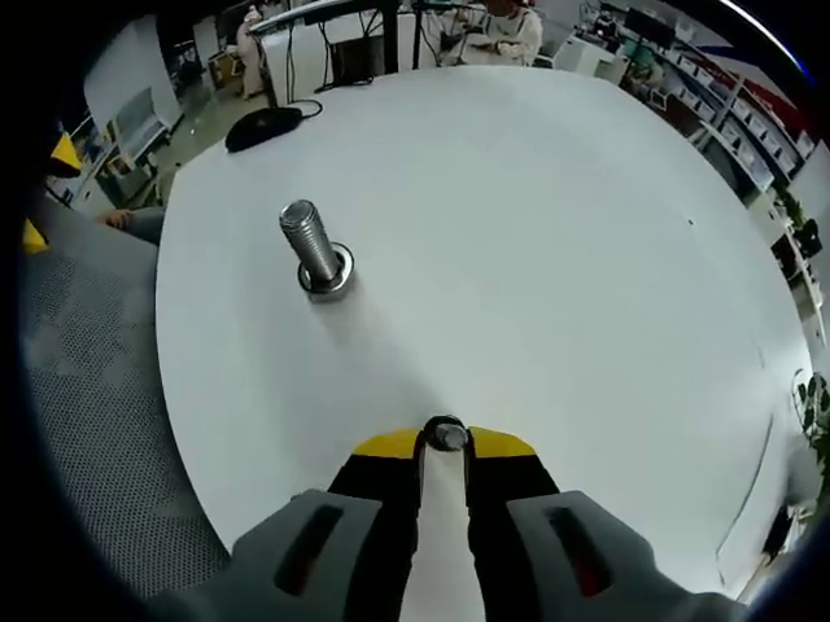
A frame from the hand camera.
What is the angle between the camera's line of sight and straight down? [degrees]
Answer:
Roughly 23 deg
